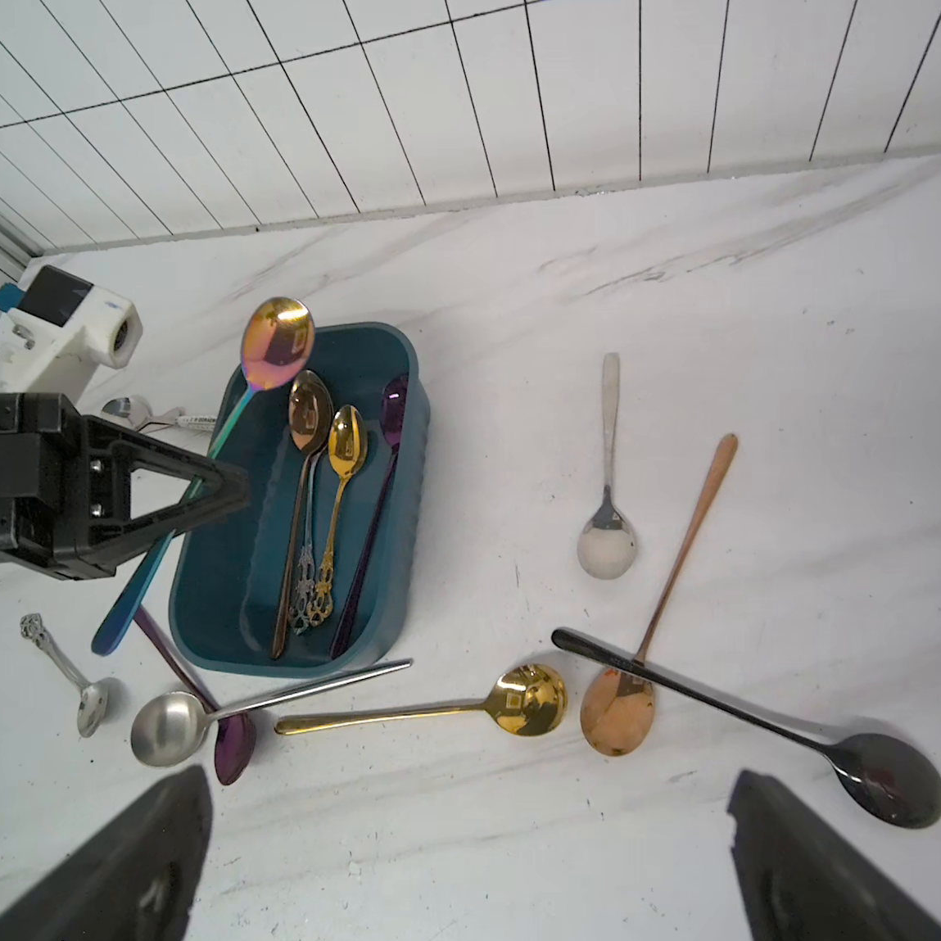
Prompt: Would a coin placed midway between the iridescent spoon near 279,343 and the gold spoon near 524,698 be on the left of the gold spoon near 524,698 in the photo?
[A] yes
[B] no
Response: A

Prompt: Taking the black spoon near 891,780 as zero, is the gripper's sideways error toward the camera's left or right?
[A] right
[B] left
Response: B

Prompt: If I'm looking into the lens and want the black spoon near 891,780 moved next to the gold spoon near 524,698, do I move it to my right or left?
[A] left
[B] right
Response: B

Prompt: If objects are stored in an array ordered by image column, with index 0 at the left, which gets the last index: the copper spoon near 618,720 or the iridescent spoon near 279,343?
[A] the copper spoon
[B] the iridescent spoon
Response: A

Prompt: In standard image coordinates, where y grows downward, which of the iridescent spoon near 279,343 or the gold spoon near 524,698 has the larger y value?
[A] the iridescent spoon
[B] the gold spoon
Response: B

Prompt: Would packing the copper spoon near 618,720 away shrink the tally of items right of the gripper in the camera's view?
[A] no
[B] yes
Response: B

